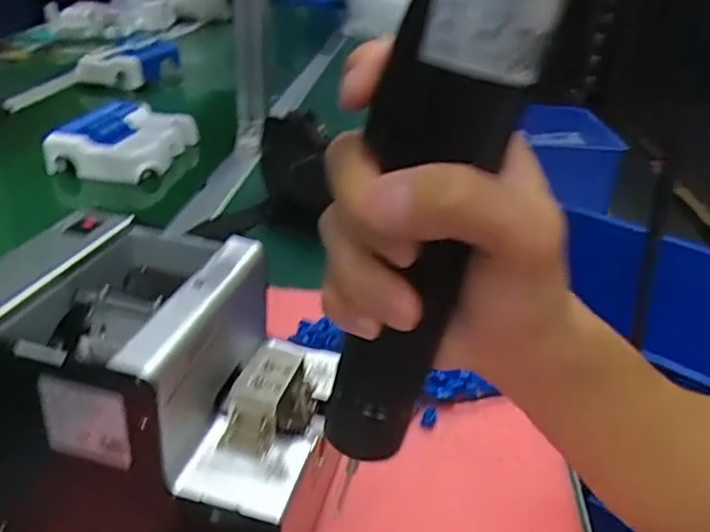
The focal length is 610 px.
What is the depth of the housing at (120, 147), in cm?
82.6
